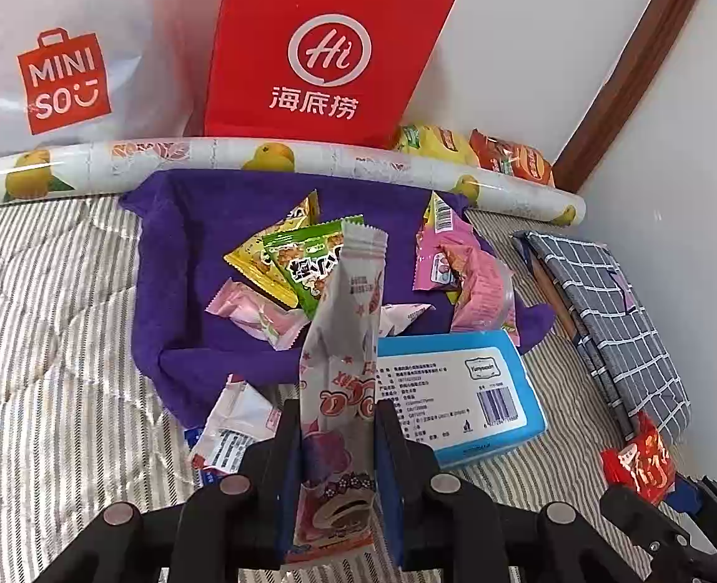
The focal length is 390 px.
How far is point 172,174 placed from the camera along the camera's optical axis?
31.5cm

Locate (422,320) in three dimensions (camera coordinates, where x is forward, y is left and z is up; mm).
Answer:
(310, -52, -23)

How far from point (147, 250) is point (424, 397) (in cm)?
21.5

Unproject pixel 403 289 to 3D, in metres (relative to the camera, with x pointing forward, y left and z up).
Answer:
(0.358, -0.042, 0.002)

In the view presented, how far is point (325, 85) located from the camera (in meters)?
0.368

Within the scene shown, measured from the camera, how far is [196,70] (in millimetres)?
380

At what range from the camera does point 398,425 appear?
10.2 cm

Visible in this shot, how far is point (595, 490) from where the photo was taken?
0.288 m

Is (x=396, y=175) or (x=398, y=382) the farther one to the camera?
(x=396, y=175)

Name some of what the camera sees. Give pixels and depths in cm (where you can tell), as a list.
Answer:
- purple cloth (175, 267): 26.2 cm
- blue box (459, 392): 23.5 cm
- pink snack pack (338, 380): 10.1 cm
- fruit-printed roll (281, 161): 36.0 cm
- white plastic bag (63, 36)
- green packet (306, 267): 27.1 cm

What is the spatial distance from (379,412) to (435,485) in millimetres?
36

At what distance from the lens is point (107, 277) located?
0.268 meters

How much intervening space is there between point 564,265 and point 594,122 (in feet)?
1.353

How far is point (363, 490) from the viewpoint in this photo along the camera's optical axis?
0.346ft

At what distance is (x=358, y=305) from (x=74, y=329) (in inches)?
9.94

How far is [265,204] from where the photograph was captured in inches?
14.46

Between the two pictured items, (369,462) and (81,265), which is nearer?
(369,462)

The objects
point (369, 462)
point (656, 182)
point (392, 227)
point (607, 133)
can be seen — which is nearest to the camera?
point (369, 462)
